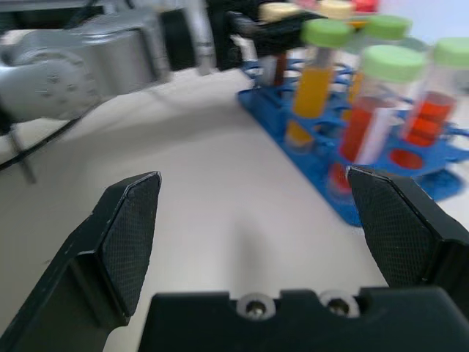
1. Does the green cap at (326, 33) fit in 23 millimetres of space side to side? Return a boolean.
false
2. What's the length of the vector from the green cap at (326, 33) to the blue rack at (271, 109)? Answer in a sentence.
The Euclidean distance from the green cap at (326, 33) to the blue rack at (271, 109) measures 92 millimetres.
